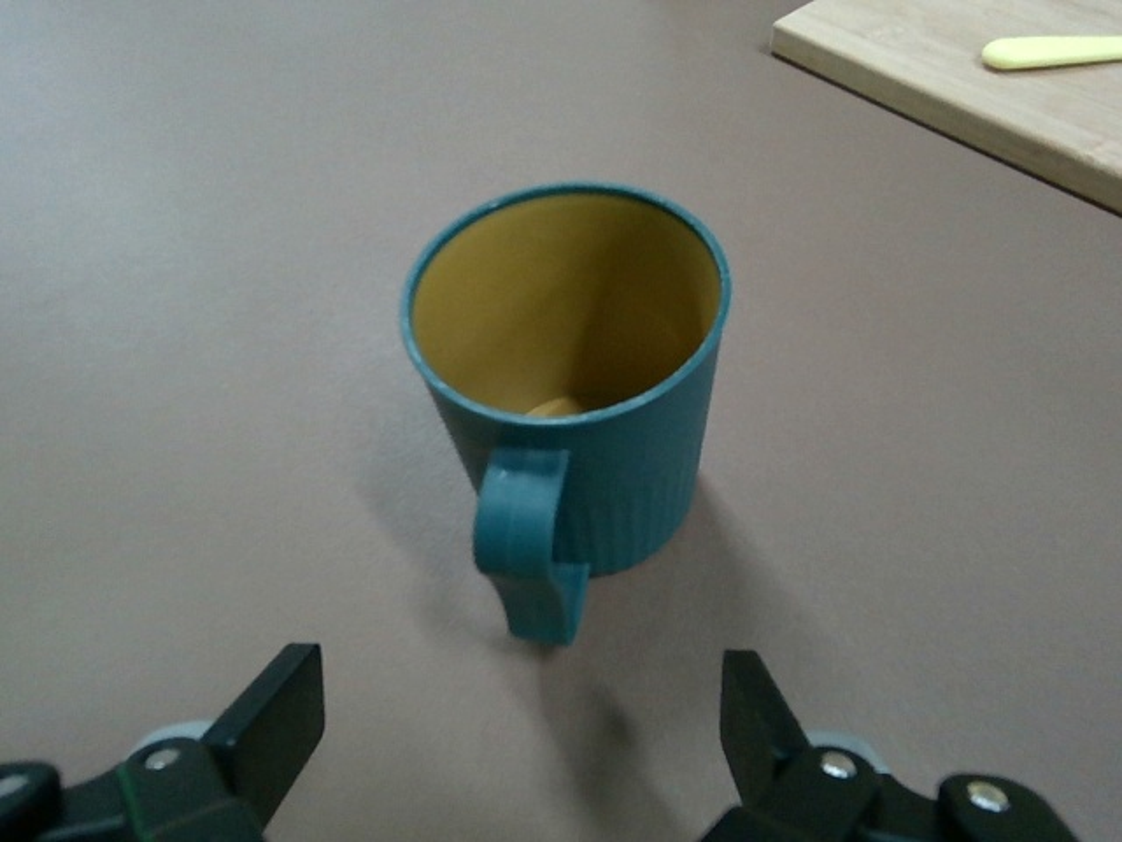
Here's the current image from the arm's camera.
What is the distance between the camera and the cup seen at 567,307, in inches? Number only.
8.9

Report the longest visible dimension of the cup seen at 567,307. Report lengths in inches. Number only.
4.7

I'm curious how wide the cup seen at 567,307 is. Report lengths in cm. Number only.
6.4

